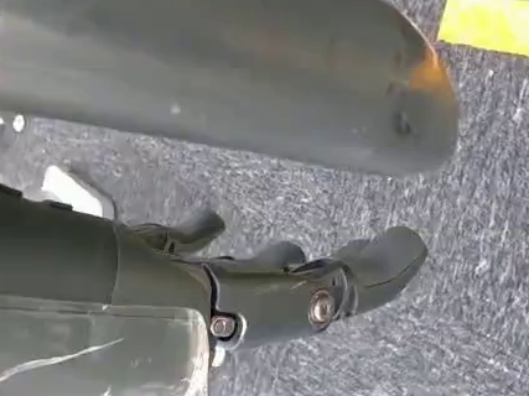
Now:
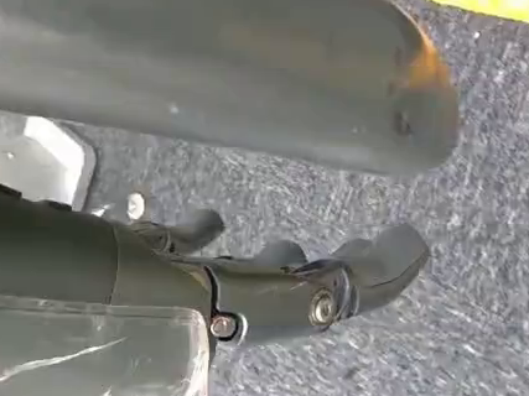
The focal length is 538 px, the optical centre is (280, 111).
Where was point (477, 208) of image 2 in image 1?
[505, 250]
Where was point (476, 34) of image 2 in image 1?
[490, 71]
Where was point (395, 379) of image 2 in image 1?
out of view
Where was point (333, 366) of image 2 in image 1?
out of view
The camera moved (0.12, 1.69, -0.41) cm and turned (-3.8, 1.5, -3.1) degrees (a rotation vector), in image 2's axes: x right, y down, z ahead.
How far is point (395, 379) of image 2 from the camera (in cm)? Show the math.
In image 1: out of view, so can't triangulate
Depth by eye ≈ 64.3 cm
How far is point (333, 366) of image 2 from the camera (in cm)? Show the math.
In image 1: out of view, so can't triangulate
Depth by eye ≈ 70.0 cm
